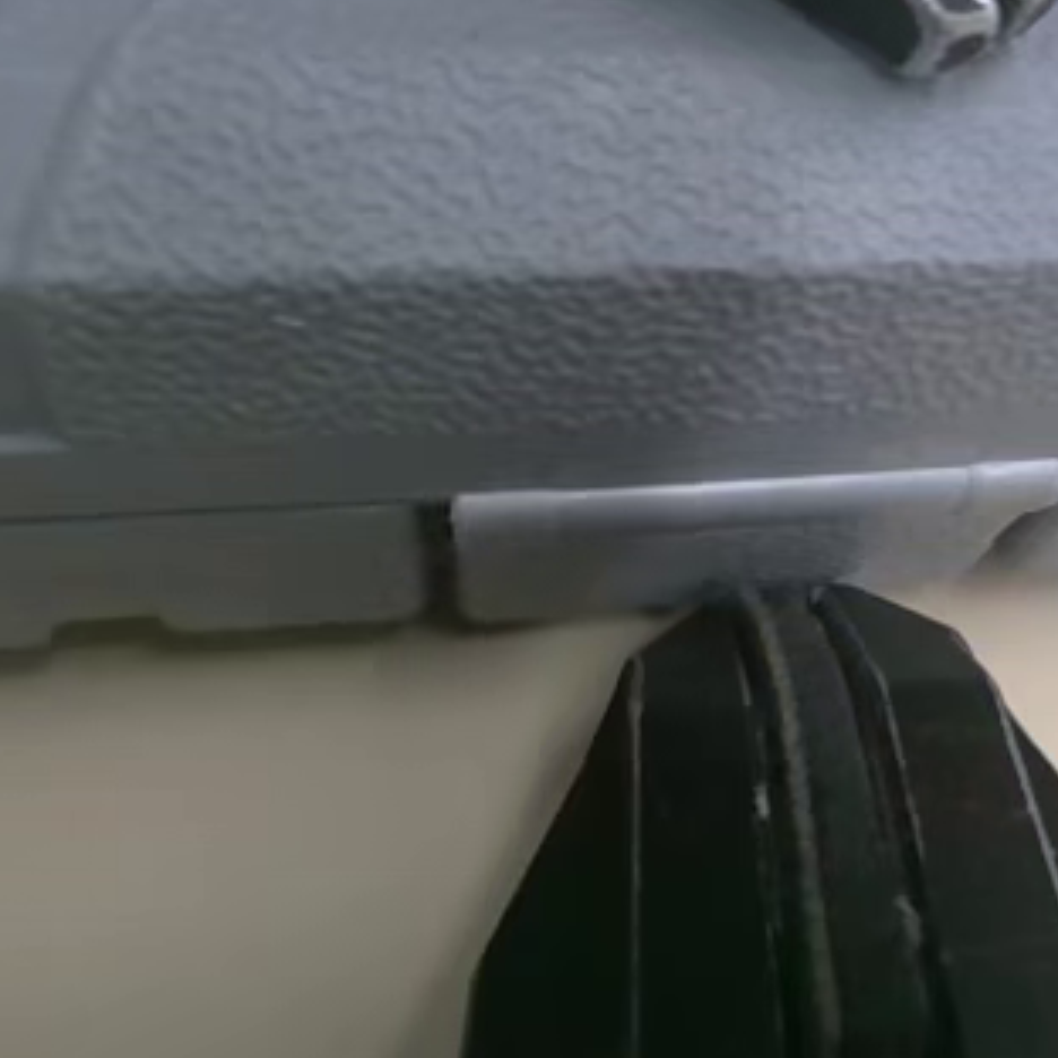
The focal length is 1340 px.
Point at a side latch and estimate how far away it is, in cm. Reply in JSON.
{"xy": [754, 534], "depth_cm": 8.5}
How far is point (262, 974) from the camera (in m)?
0.085
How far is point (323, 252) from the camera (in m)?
0.061
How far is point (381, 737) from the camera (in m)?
0.094
